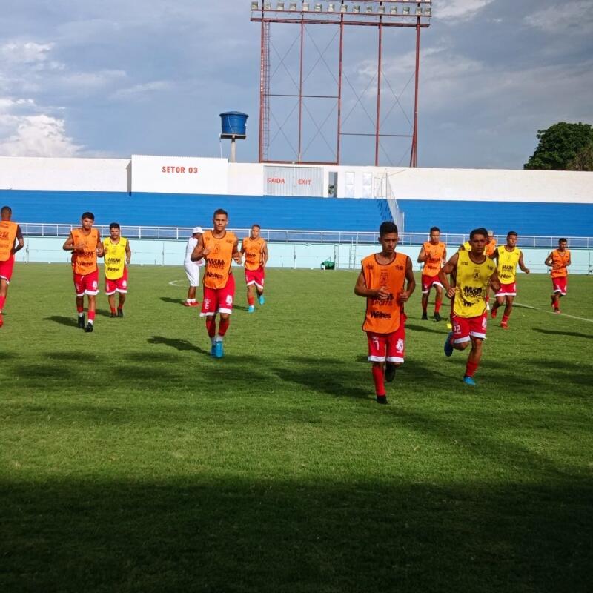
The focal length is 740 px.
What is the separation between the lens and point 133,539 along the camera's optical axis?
4.02 m

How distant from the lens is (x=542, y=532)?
4254 mm

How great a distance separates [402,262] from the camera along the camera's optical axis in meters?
7.65

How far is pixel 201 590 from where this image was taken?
3477mm

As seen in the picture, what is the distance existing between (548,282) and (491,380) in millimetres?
26741

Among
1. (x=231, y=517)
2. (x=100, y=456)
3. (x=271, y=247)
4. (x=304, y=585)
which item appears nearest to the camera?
(x=304, y=585)

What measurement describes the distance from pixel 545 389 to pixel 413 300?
13.9 m

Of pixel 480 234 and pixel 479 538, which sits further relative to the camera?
pixel 480 234

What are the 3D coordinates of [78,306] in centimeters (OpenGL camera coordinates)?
(-403, -19, -1375)

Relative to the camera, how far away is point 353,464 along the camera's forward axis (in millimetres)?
5500

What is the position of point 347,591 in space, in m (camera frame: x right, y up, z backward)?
(0.24, -1.39, -3.50)

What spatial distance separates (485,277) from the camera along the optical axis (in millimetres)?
9156

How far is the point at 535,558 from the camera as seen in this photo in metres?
3.89

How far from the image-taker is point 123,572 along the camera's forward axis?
3625mm

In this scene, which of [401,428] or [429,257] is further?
[429,257]

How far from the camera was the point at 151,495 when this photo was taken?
4.72 m

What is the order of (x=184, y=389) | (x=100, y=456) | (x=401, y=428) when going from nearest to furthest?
(x=100, y=456) → (x=401, y=428) → (x=184, y=389)

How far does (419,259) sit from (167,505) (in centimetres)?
1146

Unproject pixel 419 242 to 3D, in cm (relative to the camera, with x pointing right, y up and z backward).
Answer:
(799, 348, -4803)

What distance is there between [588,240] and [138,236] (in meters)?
29.1

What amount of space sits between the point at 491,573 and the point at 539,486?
1.55 metres

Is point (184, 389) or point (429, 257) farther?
point (429, 257)

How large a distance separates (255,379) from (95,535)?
4.88 metres
